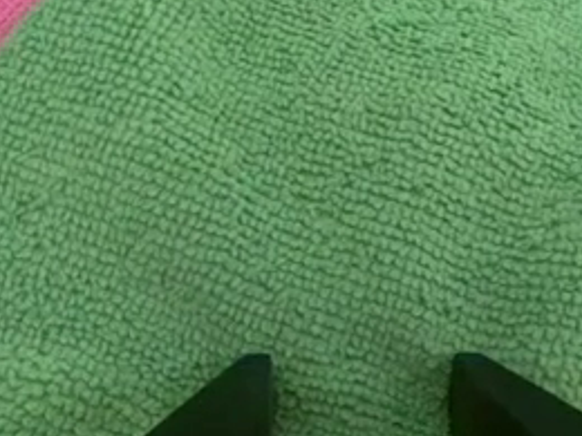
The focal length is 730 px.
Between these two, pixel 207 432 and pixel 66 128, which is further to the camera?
pixel 66 128

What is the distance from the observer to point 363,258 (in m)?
0.113

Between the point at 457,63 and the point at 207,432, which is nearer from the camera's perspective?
the point at 207,432

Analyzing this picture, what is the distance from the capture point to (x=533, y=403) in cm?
8.5

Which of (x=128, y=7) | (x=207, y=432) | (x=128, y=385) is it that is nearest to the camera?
(x=207, y=432)

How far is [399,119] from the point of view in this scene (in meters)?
0.122

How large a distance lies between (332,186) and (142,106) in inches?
1.33

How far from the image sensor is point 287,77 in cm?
12.5

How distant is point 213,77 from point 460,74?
0.042m

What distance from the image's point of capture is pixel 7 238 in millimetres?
113

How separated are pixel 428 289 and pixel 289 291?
2.1cm

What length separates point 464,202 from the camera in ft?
0.383

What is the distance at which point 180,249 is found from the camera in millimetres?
113

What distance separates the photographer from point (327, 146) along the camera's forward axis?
120mm

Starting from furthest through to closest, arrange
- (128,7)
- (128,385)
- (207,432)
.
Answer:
(128,7) > (128,385) > (207,432)

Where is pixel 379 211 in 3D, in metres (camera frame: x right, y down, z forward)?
(0.014, -0.001, 0.116)

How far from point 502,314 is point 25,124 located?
0.267ft

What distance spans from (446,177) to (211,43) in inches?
1.81

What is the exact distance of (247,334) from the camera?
0.109 m

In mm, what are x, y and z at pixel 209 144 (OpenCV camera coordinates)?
(-13, -12, 119)

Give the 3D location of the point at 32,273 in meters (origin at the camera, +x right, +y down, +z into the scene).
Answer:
(-0.040, 0.009, 0.112)

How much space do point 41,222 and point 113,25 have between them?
0.117ft
